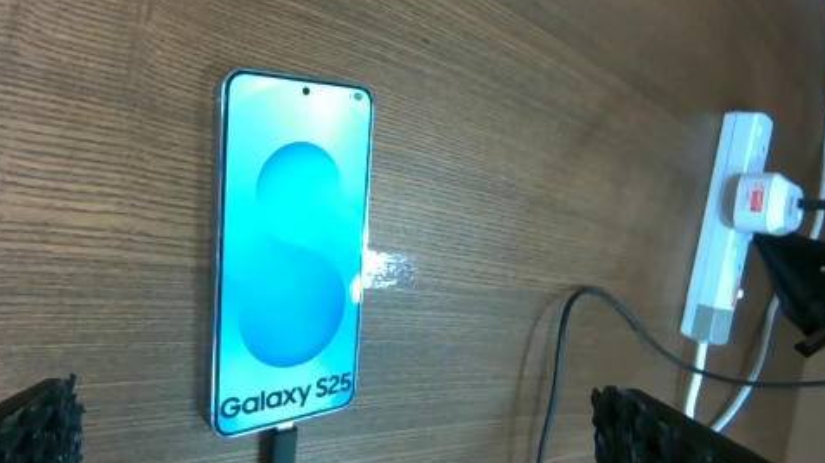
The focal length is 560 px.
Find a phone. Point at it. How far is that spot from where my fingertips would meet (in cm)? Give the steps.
Where the fingertips would meet: at (345, 412), depth ~ 9.5 cm
Phone: at (293, 118), depth ~ 22.4 cm
Forward = object depth - fingertip depth = 22.4 - 9.5 = 12.9 cm
Right of the fingertips ~ -2.2 cm
Down from the fingertips ~ -7.2 cm
Distance = sqrt(forward**2 + right**2 + down**2) = sqrt(12.9**2 + (-2.2)**2 + (-7.2)**2) = 14.9 cm
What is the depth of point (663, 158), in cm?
43.3
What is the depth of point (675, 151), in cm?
44.4
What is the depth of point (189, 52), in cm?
20.4
